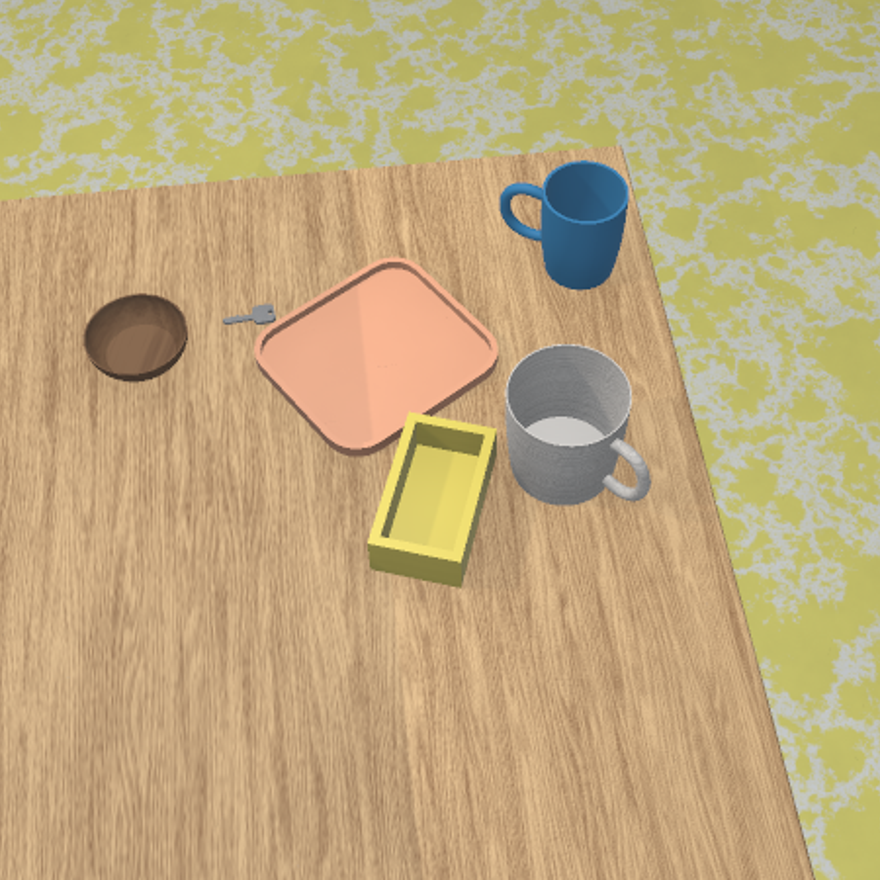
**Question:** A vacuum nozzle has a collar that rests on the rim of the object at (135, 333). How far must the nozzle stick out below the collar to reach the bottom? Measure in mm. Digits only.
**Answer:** 24

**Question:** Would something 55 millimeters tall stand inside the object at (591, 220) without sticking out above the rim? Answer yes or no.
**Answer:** yes

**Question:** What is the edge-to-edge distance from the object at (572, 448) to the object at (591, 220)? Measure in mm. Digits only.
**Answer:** 125

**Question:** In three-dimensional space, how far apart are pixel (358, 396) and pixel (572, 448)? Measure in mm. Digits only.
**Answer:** 213

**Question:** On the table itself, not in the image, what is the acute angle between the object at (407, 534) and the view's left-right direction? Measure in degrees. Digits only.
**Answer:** 76

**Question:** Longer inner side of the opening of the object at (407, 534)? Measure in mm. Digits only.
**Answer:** 104

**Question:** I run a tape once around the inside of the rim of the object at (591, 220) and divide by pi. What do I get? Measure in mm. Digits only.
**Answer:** 66

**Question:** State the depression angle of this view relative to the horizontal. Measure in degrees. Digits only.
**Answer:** 56

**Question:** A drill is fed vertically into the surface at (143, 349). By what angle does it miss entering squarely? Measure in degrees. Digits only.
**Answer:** 0

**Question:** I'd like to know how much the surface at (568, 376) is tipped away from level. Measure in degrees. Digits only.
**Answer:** 87

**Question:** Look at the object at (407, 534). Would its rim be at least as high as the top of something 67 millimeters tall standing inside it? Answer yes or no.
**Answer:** no

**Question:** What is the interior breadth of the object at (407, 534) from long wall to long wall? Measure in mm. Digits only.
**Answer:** 54

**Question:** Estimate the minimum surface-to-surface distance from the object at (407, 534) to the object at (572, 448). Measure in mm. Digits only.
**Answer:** 8

